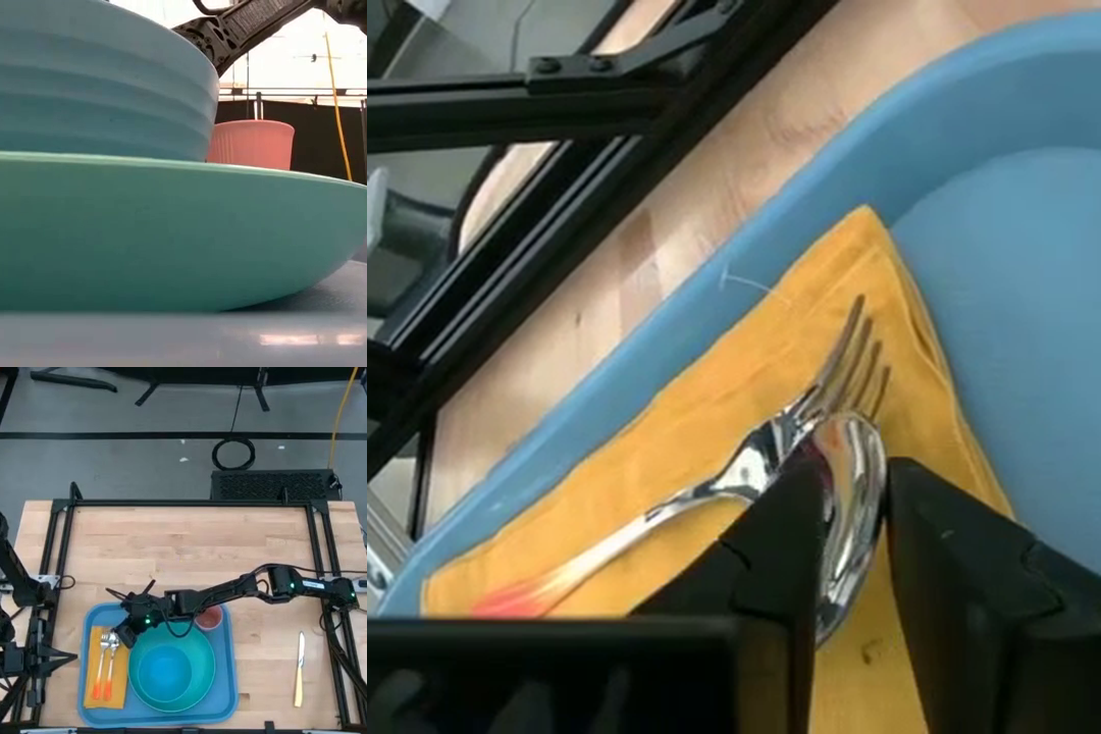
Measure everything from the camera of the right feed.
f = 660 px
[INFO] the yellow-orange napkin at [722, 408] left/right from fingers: left by 2.8 centimetres
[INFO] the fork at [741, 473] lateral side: left
